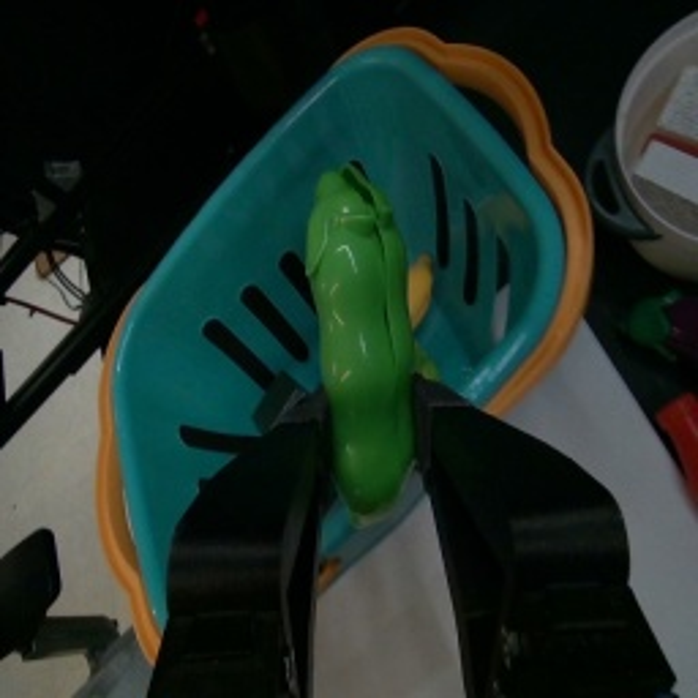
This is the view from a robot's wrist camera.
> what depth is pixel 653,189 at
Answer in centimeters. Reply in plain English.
I'd estimate 24.0 cm.
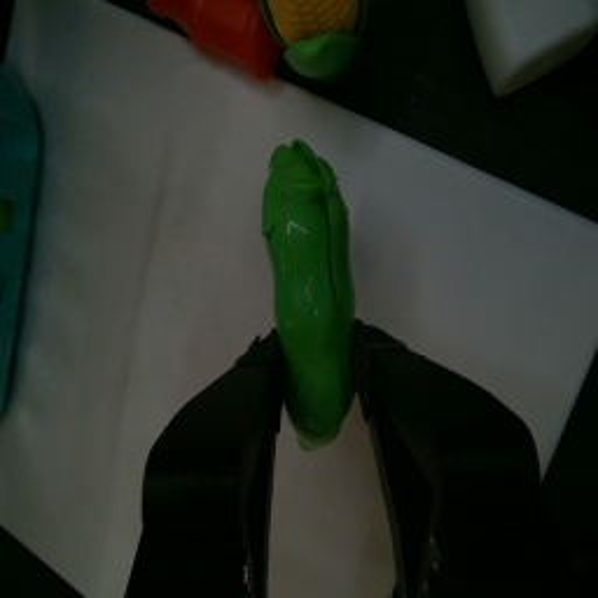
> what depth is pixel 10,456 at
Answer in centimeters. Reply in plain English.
I'd estimate 23.9 cm.
